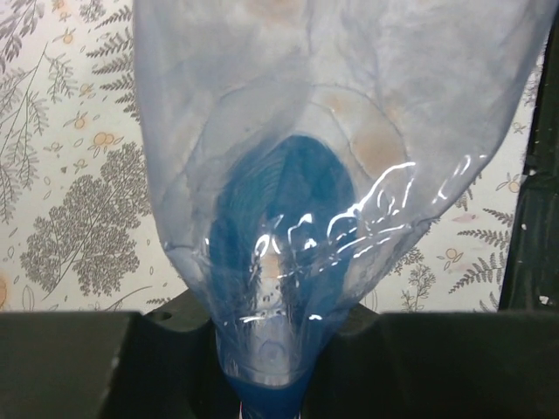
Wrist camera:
farther item, pixel (516, 209) vs pixel (106, 49)	pixel (106, 49)
depth reading for pixel (17, 231)	26 cm
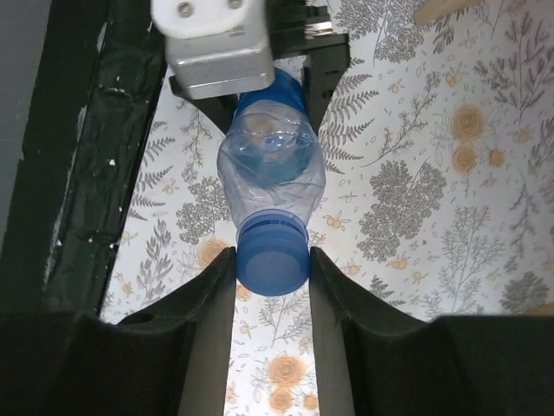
farther item, pixel (120, 296) vs pixel (242, 269)	pixel (120, 296)
depth reading for pixel (174, 48)	13 cm
